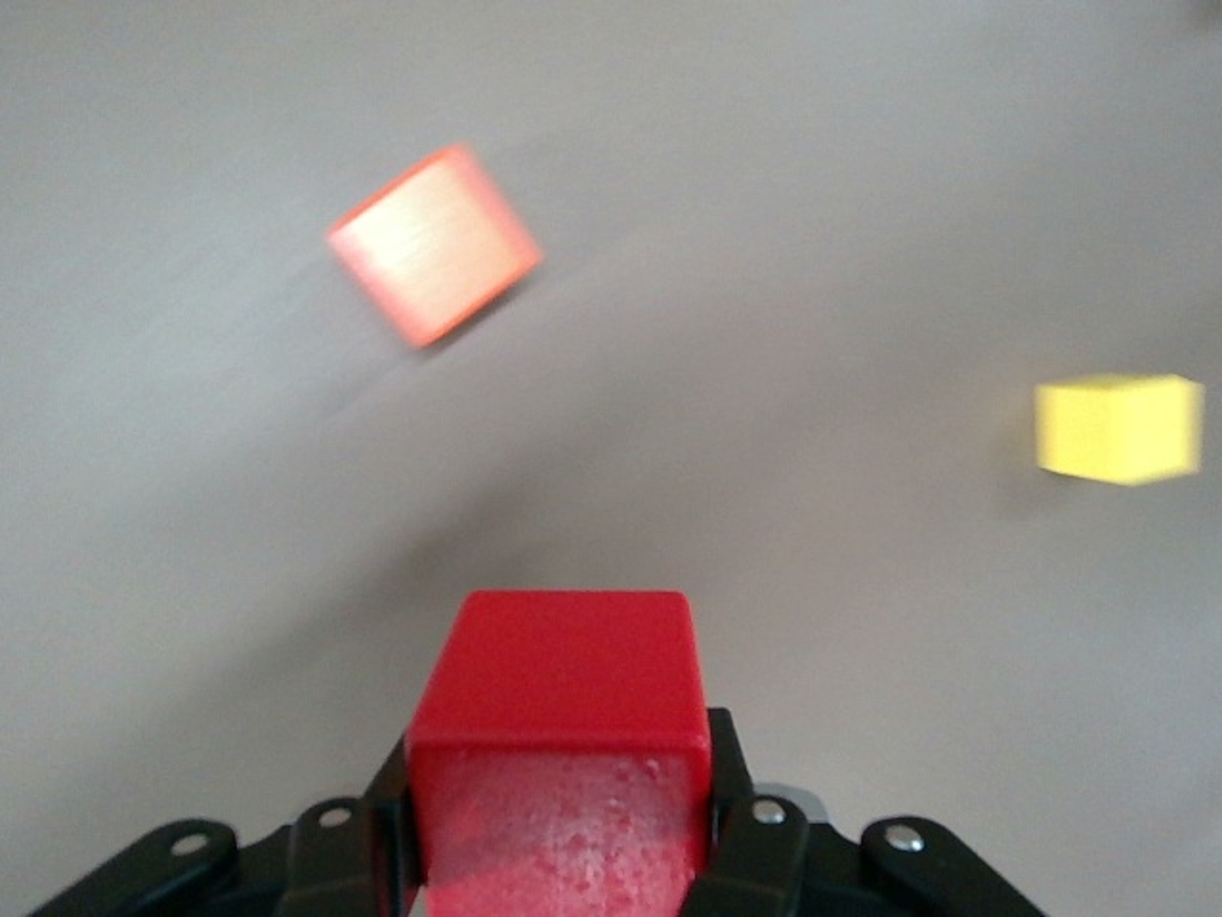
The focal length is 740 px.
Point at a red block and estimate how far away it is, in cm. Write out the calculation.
Location: (562, 772)
Edges: (407, 754), (709, 754)
Apparent span = 709 - 407 = 302 px
Real span ≈ 5.0 cm
Distance = focal length · real span / apparent span = 740 · 5.0 / 302 = 12.3 cm
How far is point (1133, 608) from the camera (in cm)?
47.3
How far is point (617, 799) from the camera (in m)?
0.121
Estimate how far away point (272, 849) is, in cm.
11.6
